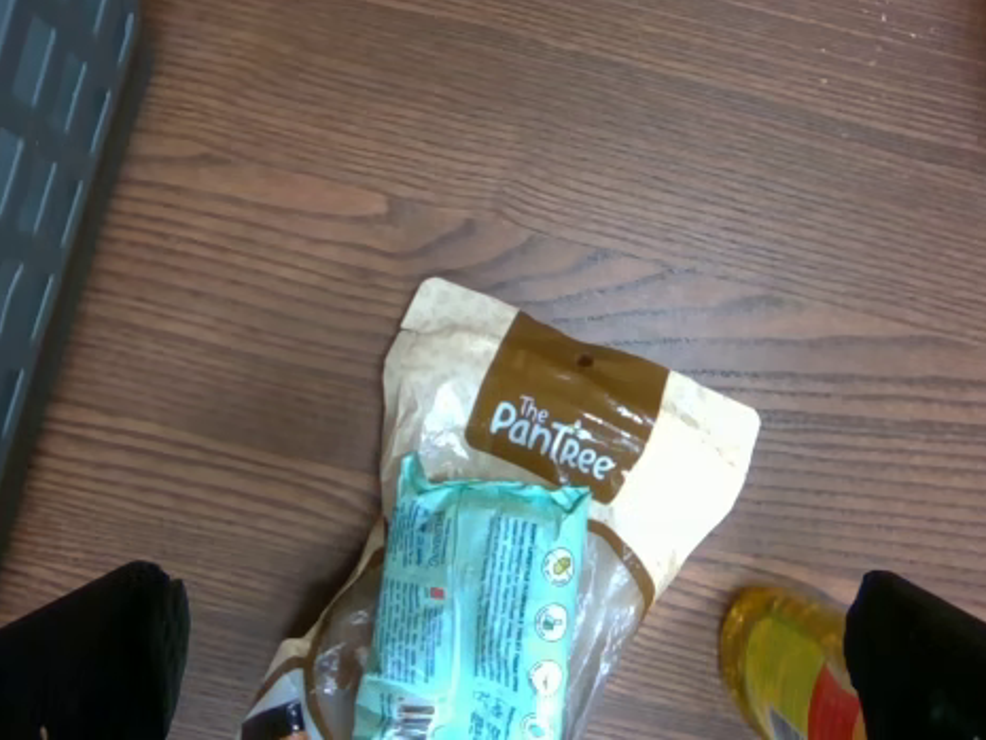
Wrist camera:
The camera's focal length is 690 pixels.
Compared to the yellow bottle, is the snack bag @ (518, 403) more to the left or to the right in this photo? Answer: Left.
Say right or left: where is the mint-green packet relative to the gripper jaws in the photo? Answer: Left.
Which direction on screen, down or up, brings the snack bag @ (518, 403) to the mint-green packet? Answer: Down.
Does the snack bag @ (518, 403) need to move down or up in the image so that it reaches the yellow bottle? Answer: Down.
gripper goes 10 centimetres forward, fingertips past the snack bag @ (518, 403)? Answer: No.
